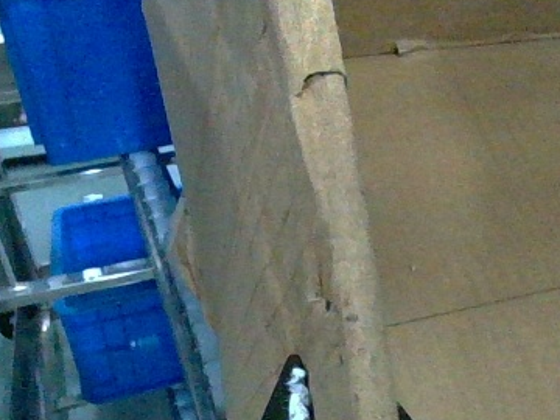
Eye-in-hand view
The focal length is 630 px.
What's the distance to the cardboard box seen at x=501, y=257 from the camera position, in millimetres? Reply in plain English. Seen from the camera, the cardboard box seen at x=501, y=257 lies at a depth of 294mm.
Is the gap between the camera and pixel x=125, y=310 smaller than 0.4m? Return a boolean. false
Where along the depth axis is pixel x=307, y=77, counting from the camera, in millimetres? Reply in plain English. In camera coordinates, pixel x=307, y=77 has a depth of 81mm.
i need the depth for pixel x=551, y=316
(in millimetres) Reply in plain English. Relative to the camera, pixel x=551, y=316 sits at a depth of 280mm.
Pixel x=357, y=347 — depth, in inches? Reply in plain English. Pixel x=357, y=347 lies at roughly 2.8in from the camera.
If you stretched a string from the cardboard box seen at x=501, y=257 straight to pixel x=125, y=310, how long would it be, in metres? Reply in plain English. Pixel x=125, y=310 lies at a distance from the cardboard box seen at x=501, y=257 of about 0.613m.
